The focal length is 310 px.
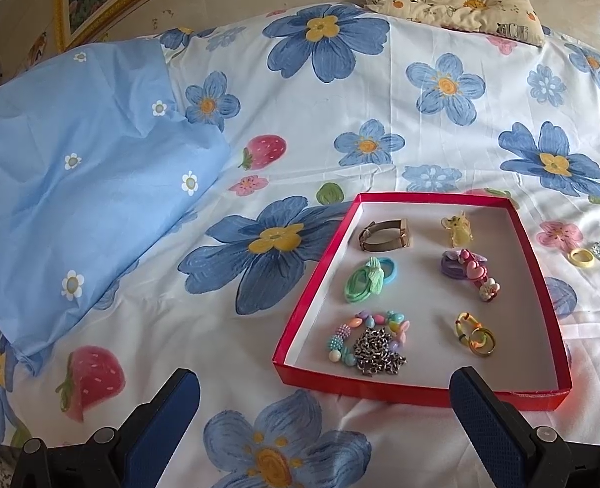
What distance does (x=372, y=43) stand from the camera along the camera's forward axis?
54.5 cm

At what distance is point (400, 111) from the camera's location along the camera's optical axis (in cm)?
59.1

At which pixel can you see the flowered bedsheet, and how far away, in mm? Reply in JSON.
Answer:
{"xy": [419, 92], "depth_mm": 561}

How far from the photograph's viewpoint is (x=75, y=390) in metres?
0.234

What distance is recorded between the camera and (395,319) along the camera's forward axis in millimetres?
240

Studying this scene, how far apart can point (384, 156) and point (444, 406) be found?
52.2 centimetres

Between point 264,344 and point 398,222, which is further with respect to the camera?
point 398,222

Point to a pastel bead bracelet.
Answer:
[359,325]

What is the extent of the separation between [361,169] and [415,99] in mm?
210

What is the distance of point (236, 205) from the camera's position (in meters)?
0.571

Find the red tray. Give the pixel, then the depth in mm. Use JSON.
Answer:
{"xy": [315, 286], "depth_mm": 280}

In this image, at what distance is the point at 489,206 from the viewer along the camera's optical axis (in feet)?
1.149

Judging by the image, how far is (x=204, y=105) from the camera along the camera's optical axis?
2.342ft

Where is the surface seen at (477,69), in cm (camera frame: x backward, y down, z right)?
(-51.7, -40.8, 38.0)

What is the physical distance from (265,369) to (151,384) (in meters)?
0.123

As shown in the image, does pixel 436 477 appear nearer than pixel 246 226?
Yes

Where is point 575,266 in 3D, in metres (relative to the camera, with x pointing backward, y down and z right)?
(-0.258, 0.014, 0.333)

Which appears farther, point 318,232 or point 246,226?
point 246,226

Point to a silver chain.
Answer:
(376, 352)

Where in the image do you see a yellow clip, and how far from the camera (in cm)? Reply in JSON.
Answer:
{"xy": [458, 231], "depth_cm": 31.1}

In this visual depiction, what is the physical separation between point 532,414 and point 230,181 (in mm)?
668

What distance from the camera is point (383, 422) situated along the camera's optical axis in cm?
16.7

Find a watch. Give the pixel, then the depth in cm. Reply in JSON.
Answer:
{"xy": [384, 235], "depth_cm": 36.3}
